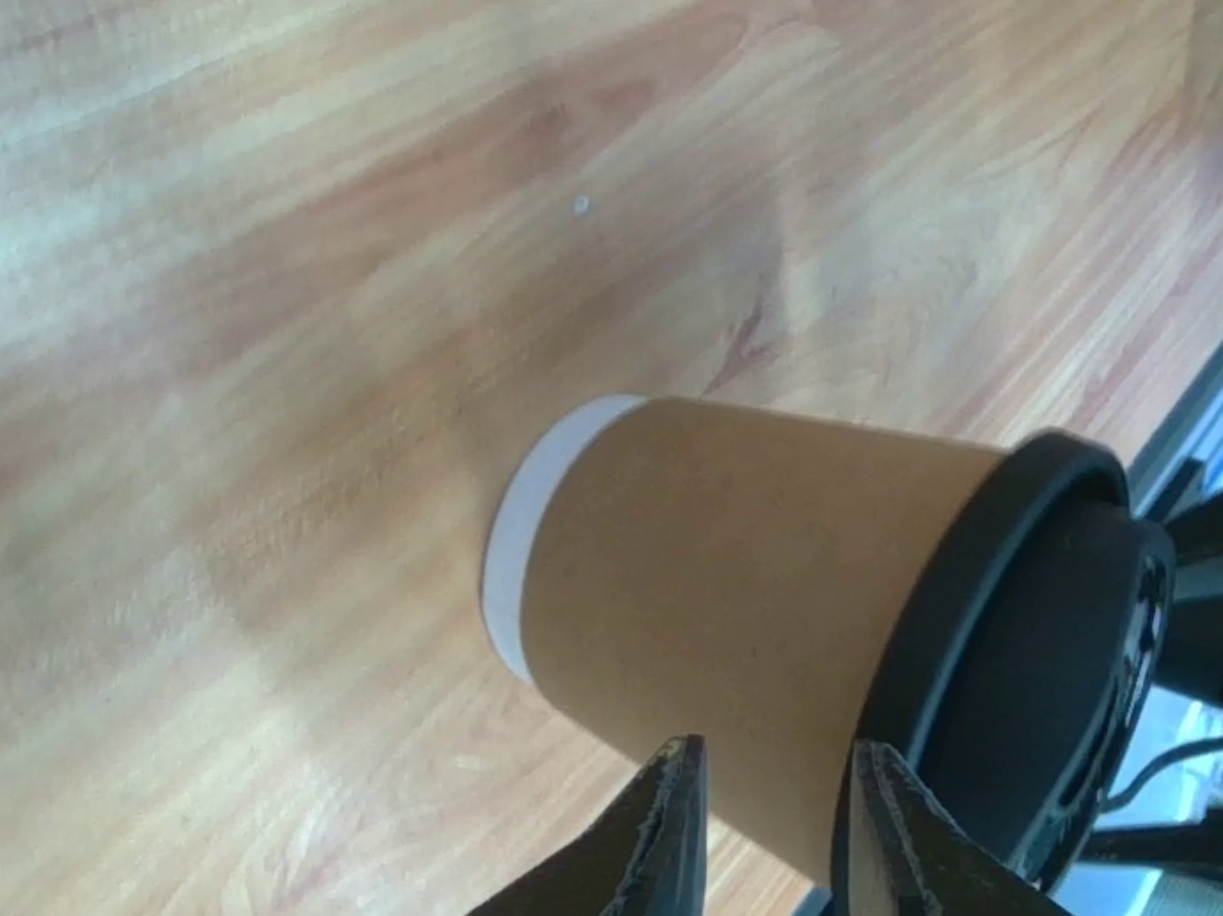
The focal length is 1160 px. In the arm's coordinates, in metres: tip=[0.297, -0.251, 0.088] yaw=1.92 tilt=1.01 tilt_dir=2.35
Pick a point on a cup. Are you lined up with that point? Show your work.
Cup: at (751, 592)
Spot straight below the gripper: (378, 601)
Offset right in the picture ~ 0.026 m
Offset up in the picture ~ 0.009 m
Picture right, in the arm's axes = (cos(yaw), sin(yaw)) = (cos(1.92), sin(1.92)) = (-0.342, 0.940)
Picture up, in the arm's axes = (-sin(yaw), cos(yaw)) = (-0.940, -0.342)
Move = offset right * picture right + offset up * picture up = 0.026 * (-0.342, 0.940) + 0.009 * (-0.940, -0.342) = (-0.017, 0.021) m
Goal = tip + move = (0.297, -0.251) + (-0.017, 0.021) = (0.280, -0.230) m
Distance to move = sqrt((-0.017)**2 + 0.021**2) = 0.027 m
Lined up (within 0.02 m)? 0.027 >= 0.02, so no
